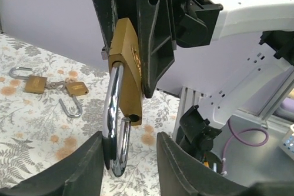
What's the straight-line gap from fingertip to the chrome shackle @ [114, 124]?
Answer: 1.5 centimeters
